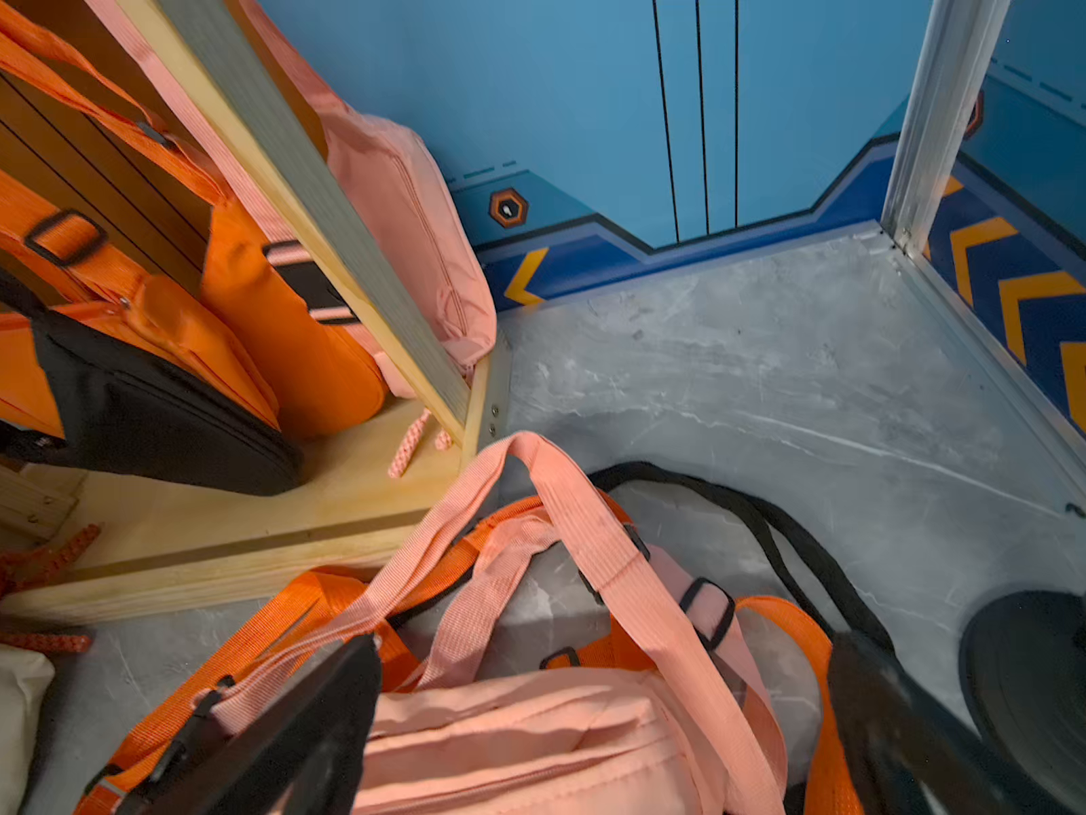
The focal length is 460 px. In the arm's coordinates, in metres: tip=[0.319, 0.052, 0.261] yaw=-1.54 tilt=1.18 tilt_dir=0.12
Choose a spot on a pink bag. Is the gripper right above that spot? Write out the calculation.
Pink bag: pixel (518, 741)
Spot straight below the gripper: (685, 750)
Gap right in the picture ≈ -0.083 m
Gap up in the picture ≈ 0.004 m
Picture right, in the arm's axes = (cos(yaw), sin(yaw)) = (cos(-1.54), sin(-1.54)) = (0.031, -1.000)
Picture up, in the arm's axes = (-sin(yaw), cos(yaw)) = (1.000, 0.031)
Move = gap right · picture right + gap up · picture up = -0.083 · (0.031, -1.000) + 0.004 · (1.000, 0.031) = (0.001, 0.083) m
Target = tip + move = (0.319, 0.052) + (0.001, 0.083) = (0.320, 0.135) m
Distance to move = √(0.001² + 0.083²) = 0.083 m
Lined up (within 0.02 m)? 0.083 ≥ 0.02, so no
